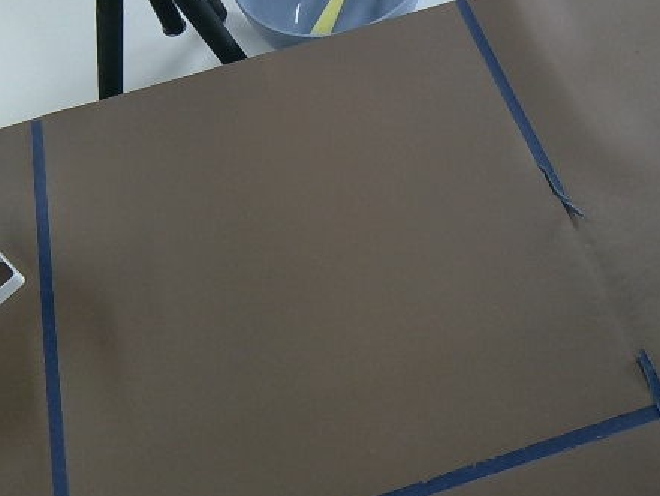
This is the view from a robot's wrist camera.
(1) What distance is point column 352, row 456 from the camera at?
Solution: 18.2 in.
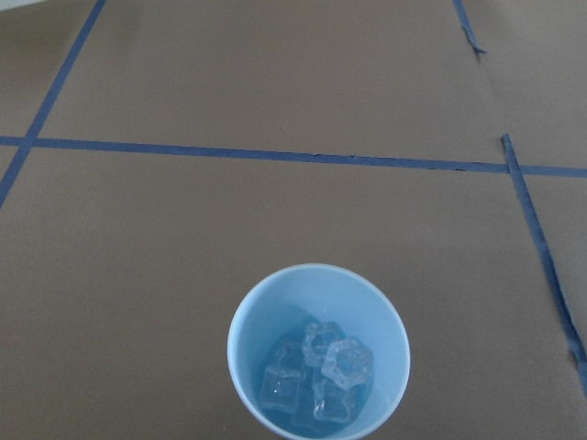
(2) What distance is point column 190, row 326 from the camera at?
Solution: 10.5 in.
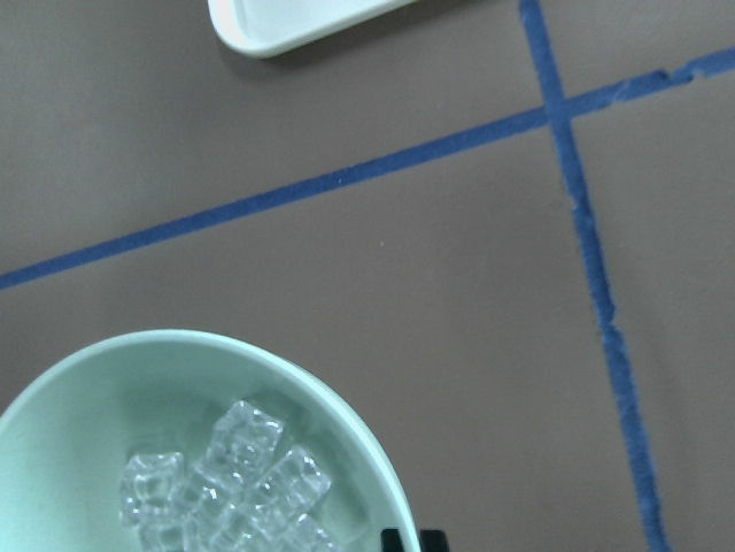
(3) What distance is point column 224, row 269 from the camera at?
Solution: 12.2 in.
